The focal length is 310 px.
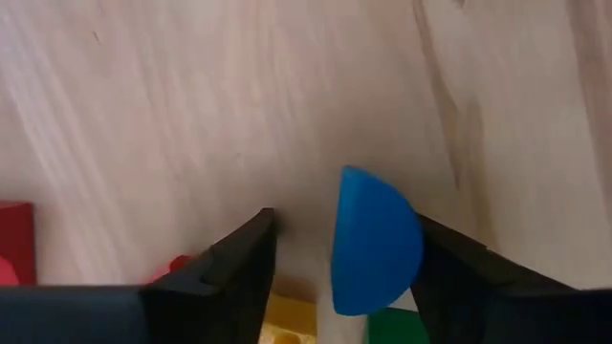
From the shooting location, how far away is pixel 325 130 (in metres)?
0.10

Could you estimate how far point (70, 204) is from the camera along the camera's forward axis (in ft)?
0.34

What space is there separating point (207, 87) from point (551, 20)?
105mm

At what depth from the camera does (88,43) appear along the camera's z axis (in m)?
0.10

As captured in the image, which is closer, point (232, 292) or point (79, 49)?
point (232, 292)

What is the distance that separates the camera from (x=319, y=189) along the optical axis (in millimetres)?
99

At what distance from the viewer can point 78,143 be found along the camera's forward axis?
0.329 ft

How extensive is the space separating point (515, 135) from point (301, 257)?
77 mm

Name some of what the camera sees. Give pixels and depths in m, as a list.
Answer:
- yellow block (288, 320): 0.095 m
- blue half-round block (375, 243): 0.080 m

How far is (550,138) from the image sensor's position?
9.5cm

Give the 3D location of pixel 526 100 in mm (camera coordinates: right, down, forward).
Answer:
(66, -23, 93)

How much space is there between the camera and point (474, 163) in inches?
3.79

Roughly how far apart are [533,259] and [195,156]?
11.4 centimetres

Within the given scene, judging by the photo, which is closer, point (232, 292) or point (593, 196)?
point (232, 292)

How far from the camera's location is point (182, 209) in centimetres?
10.2

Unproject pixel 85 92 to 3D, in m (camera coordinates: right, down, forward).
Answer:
(-0.071, -0.027, 0.098)

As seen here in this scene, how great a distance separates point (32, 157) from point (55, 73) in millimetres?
29
